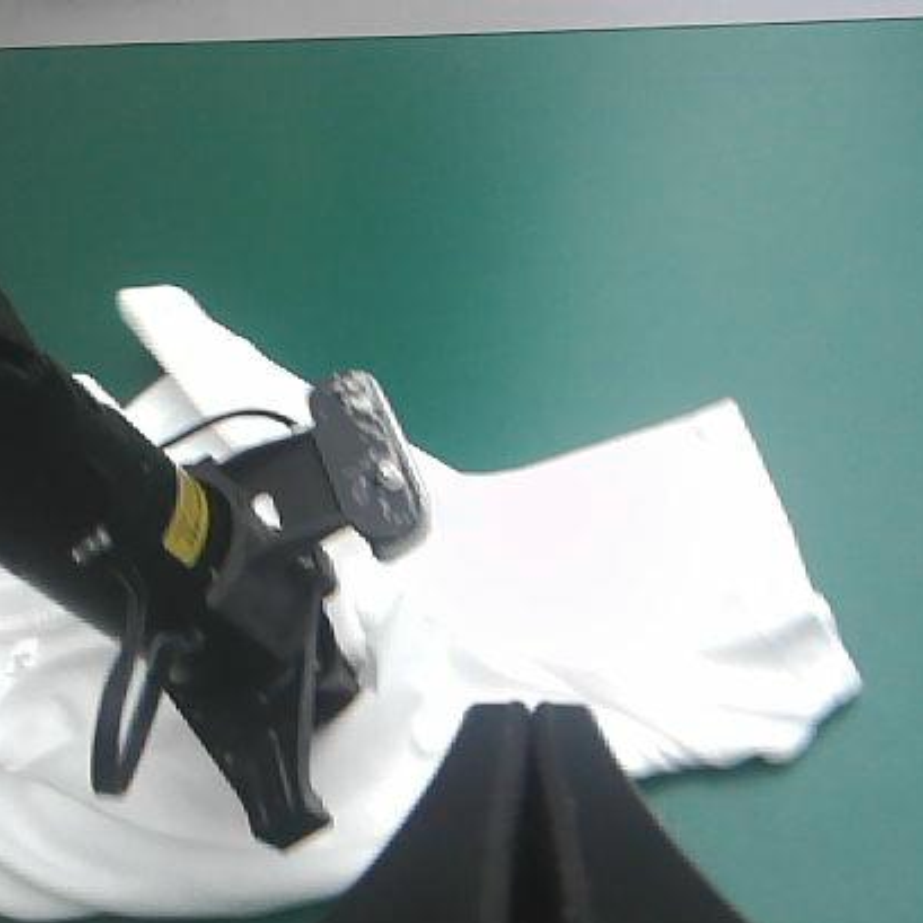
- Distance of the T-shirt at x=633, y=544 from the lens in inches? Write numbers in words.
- Twenty inches.
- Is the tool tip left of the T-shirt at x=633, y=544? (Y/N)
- Y.
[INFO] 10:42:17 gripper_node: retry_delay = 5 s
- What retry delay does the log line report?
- 5 s
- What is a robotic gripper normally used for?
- It is used for grasping, holding and moving objects.
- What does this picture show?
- A black robot arm with a gripper reaches over a crumpled white garment on a green surface, with another gripper's dark jaws at the bottom edge.
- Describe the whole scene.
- A crumpled piece of white clothing lies across a green surface, with a pale strip along the top of the view. A black robot arm with a yellow label comes in from the left over the fabric, carrying a grey device on a bracket. The closed dark jaws of another gripper point up from the bottom edge.
